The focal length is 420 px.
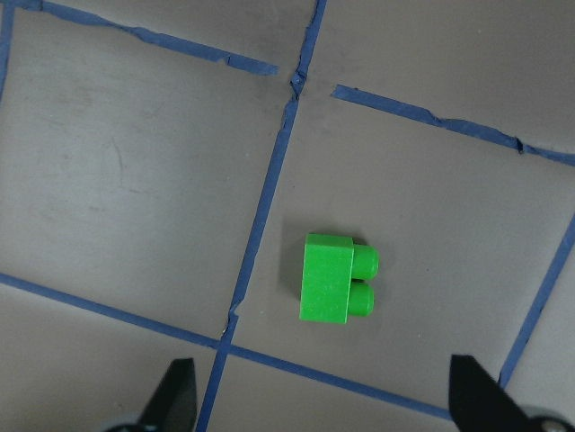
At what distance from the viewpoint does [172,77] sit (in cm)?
32.7

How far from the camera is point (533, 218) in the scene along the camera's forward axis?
12.73 inches

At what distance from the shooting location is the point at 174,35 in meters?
0.32

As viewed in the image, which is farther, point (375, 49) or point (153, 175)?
point (153, 175)

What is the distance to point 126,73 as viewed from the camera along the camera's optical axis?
1.080 feet

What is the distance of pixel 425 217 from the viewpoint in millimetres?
332

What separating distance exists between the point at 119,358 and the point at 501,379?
0.34 meters

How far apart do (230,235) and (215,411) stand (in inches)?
6.94

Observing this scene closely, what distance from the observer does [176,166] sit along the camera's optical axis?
13.50 inches

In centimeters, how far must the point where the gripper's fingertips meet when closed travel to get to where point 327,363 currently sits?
22.4

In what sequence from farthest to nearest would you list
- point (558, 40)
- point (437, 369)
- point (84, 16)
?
1. point (437, 369)
2. point (84, 16)
3. point (558, 40)

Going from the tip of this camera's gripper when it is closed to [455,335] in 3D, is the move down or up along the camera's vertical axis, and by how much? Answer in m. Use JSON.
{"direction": "down", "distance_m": 0.043}

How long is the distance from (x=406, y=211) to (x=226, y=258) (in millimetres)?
155

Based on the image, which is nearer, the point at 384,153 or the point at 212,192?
the point at 384,153

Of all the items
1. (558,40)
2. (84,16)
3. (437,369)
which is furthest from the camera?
(437,369)

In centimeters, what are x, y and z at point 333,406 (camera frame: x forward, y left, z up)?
(38.0, -3.7, -17.7)

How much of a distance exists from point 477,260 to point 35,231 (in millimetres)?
381

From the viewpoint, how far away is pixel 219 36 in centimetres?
31.6

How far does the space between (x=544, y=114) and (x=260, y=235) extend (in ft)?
0.77

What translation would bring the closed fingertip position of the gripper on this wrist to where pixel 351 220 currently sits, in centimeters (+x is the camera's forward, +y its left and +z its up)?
(17.9, -3.7, 5.4)

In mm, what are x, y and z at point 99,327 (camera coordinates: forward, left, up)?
(385, 180, -106)

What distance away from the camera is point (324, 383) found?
37.6 cm

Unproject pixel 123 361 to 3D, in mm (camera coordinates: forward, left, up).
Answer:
(391, 160, -140)

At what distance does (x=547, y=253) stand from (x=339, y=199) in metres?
0.17

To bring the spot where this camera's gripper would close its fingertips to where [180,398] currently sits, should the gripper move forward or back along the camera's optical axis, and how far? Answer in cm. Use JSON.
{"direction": "back", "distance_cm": 3.5}

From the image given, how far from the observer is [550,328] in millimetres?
343

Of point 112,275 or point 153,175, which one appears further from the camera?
point 112,275
